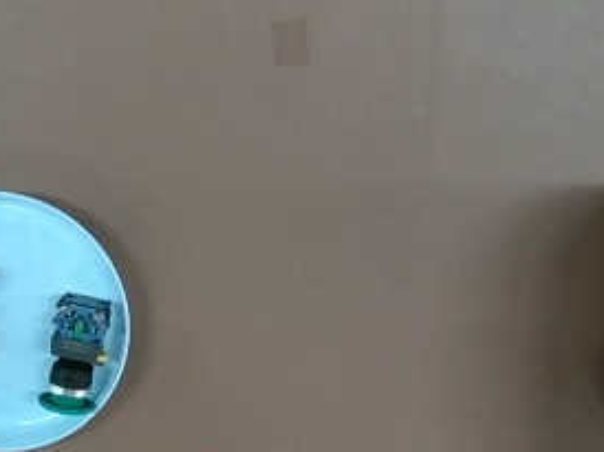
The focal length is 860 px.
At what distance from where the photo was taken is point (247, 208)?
582 mm

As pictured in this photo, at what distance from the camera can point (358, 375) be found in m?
0.604

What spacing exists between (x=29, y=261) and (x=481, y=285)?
31.2 cm

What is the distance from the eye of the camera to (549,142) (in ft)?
1.927

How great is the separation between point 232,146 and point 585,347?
281mm

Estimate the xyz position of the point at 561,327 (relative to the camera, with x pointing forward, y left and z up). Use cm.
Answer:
(60.6, -17.8, -7.1)

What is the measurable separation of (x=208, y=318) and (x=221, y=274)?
0.033 m

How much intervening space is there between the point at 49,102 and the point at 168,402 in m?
0.224

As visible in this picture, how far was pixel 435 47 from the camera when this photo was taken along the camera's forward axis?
0.574 metres

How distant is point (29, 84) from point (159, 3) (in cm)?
10.3

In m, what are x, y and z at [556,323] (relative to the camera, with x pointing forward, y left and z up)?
(0.606, -0.174, -0.067)

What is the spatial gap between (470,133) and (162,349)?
257mm

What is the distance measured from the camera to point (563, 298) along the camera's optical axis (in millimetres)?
603

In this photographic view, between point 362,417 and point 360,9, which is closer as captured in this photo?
point 360,9

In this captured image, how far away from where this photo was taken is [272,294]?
23.29 inches

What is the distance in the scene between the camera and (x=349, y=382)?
0.604 metres

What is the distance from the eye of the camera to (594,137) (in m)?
0.589

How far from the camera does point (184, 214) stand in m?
0.580

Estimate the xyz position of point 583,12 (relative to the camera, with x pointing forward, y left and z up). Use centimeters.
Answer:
(57.6, -18.1, 13.9)
